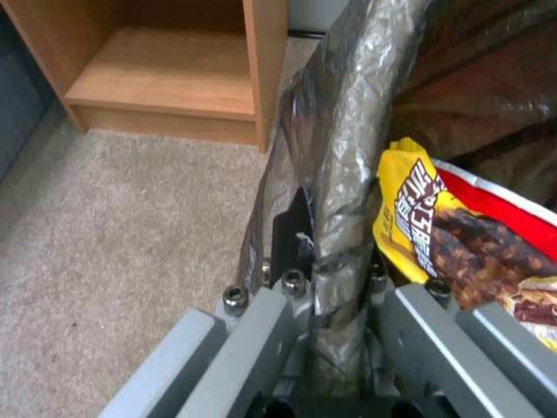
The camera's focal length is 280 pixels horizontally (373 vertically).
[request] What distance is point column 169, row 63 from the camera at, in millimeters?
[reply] 555 millimeters
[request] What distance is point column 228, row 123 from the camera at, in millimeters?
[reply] 522 millimeters
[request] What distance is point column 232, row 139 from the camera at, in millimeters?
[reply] 546 millimeters
